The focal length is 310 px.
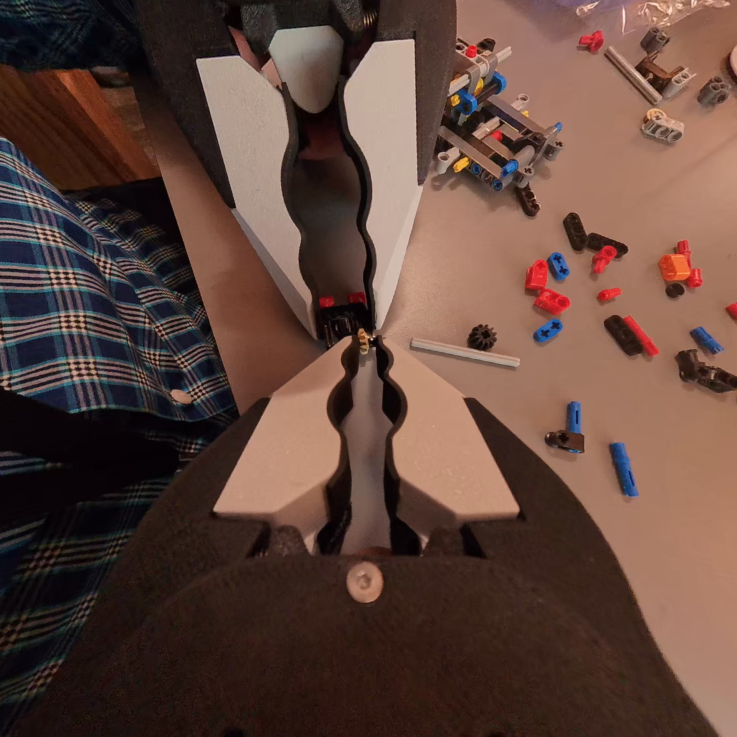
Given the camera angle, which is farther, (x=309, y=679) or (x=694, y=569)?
(x=694, y=569)

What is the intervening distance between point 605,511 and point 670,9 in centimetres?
35.0

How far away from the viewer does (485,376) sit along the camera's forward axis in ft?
0.519

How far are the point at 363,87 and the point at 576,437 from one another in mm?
165

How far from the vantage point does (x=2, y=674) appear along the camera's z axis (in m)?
0.098

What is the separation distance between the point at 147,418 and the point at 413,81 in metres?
0.163

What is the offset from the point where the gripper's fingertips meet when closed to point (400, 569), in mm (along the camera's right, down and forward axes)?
(5, 48, -101)

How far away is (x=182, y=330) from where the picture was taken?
0.177m

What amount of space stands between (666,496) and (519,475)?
133mm

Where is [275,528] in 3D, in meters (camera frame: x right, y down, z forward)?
(-0.019, 0.032, 0.062)

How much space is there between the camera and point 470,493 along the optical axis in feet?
0.221

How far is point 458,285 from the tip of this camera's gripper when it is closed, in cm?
6.2

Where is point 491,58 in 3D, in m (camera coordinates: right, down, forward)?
(0.068, -0.171, 0.170)

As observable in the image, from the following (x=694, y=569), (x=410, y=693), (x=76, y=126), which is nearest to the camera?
(x=410, y=693)

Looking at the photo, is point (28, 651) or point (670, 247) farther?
point (670, 247)

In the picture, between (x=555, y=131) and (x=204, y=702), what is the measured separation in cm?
26.2

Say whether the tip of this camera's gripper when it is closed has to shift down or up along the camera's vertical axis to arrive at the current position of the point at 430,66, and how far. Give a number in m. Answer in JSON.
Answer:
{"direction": "up", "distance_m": 0.085}

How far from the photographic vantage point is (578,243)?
0.176m

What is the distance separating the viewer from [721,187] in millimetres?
195

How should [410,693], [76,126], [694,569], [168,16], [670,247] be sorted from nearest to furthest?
[410,693] < [168,16] < [694,569] < [670,247] < [76,126]

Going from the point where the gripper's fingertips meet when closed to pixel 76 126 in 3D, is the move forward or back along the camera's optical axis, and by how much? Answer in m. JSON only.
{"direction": "forward", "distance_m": 0.288}

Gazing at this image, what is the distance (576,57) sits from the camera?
0.730 feet

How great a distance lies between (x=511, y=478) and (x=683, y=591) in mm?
142

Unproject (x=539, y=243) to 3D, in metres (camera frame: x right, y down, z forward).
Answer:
(0.100, -0.073, 0.180)

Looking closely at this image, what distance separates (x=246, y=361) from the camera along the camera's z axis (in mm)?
156

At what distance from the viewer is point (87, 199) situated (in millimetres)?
249

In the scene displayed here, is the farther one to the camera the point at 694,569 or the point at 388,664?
the point at 694,569
